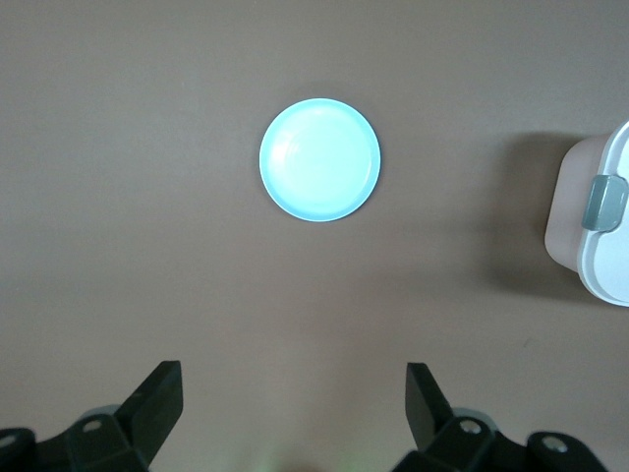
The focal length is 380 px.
[request] How deep is the box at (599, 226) relative to the fingertips, in the gripper's pointing direction?
[reply] About 28.6cm
[request] Left or right: which way must the jaws travel to line up with the box?
[reply] Right
[request] In this wrist-cam shot, should you move up or down to point straight at the box?
[reply] Up
